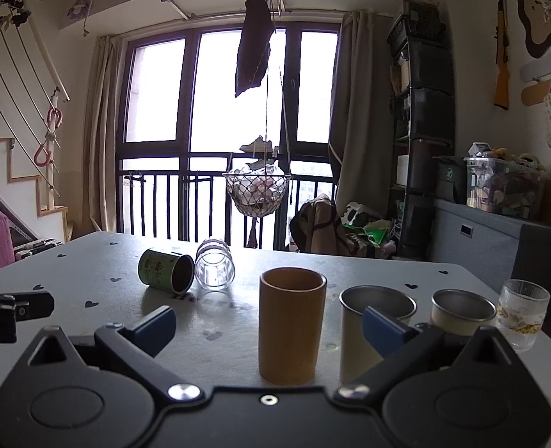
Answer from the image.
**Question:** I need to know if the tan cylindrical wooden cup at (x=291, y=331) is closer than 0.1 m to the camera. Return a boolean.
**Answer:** false

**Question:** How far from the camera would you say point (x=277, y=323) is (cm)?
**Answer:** roughly 27.9 cm

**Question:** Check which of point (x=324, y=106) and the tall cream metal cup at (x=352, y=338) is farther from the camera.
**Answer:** point (x=324, y=106)

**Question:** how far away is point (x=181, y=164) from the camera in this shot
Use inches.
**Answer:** roughly 94.1 in

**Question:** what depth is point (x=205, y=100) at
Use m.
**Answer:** roughly 2.292 m

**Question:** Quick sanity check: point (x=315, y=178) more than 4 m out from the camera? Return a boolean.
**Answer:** false

